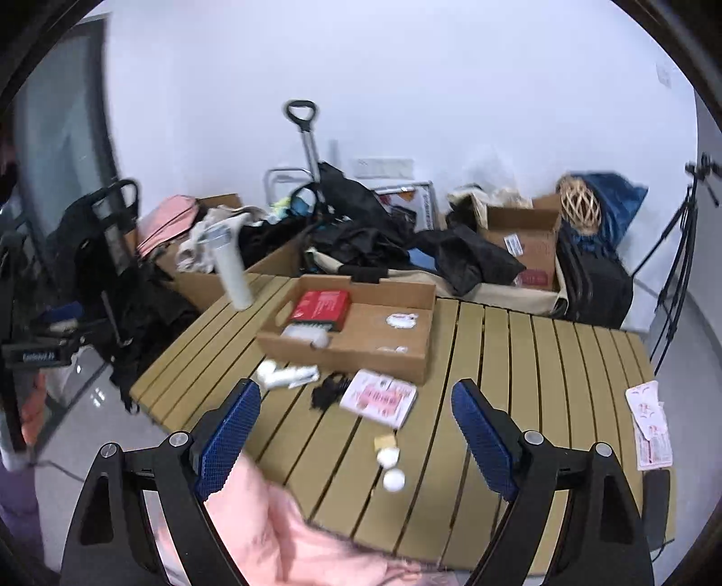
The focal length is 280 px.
what is distance of the spot at pixel x=341, y=416 to the camera
Measure in cm. Tell me briefly.

Looks like 41.6cm.

The spot at pixel x=292, y=462 vs the spot at pixel x=224, y=90, which is nearer the lens? Answer in a sentence.

That would be the spot at pixel x=292, y=462.

Kindly provide the distance between the spot at pixel x=582, y=252 and the spot at pixel x=171, y=280. Measure in cm. Tell me briefly.

Around 167.2cm.

What's the distance between the spot at pixel x=402, y=528 and the spot at pixel x=292, y=462? Measure in cm. Answer in a sentence.

I'd say 18.5cm.

